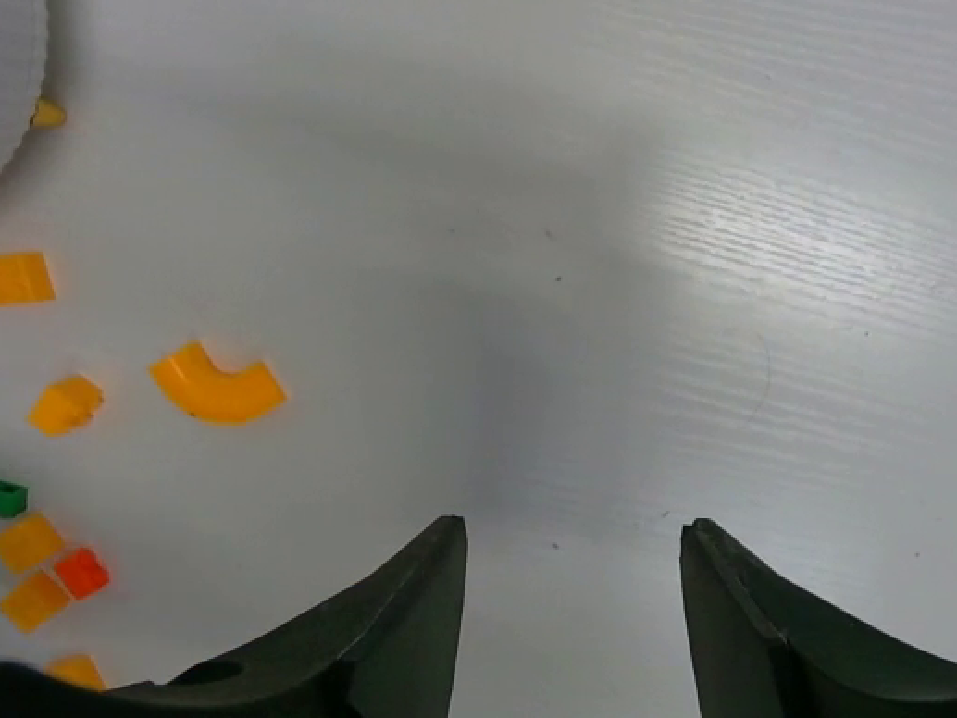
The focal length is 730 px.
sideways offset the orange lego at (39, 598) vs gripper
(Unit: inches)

It's 7.9 inches to the left.

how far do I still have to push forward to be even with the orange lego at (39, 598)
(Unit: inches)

1.9 inches in the pointing direction.

